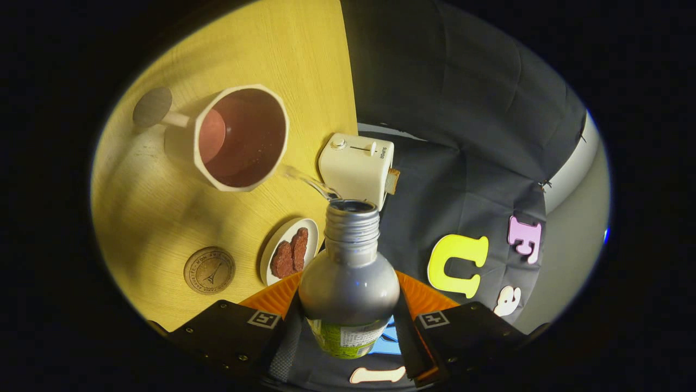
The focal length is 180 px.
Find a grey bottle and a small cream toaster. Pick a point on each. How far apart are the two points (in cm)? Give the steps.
Grey bottle: pixel (349, 277), depth ≈ 8.8 cm
Small cream toaster: pixel (356, 166), depth ≈ 37.4 cm
Difference in the image plane ≈ 13.7 cm
Depth difference = 37.4 - 8.8 = 28.6 cm
Distance = √(difference in the image plane² + depth difference²) = √(13.7² + 28.6²) = 31.7 cm
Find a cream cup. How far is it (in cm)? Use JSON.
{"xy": [239, 139], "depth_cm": 14.9}
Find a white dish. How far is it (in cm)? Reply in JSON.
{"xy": [269, 258], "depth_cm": 27.0}
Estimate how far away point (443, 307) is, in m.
0.08
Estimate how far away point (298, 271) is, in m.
0.39
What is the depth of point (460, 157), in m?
0.84
